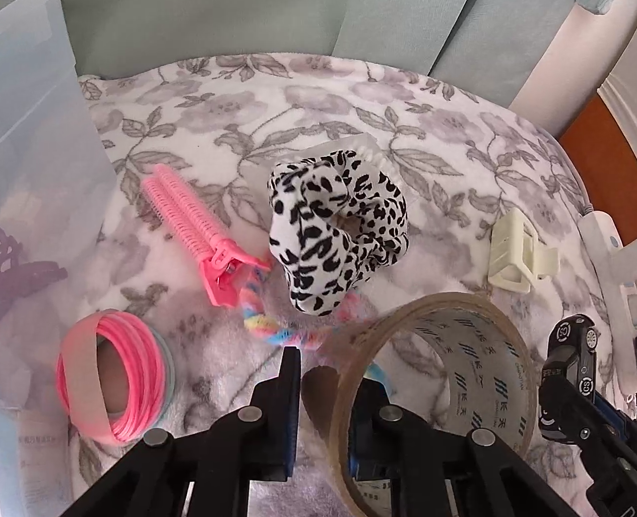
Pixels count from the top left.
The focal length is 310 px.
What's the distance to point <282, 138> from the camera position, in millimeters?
About 224mm
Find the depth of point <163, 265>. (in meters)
About 0.166m
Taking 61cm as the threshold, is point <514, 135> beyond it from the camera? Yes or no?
No
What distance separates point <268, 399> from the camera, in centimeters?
About 8.7cm
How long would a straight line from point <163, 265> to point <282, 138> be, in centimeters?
About 13.0cm
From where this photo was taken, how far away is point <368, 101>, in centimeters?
About 26.1cm
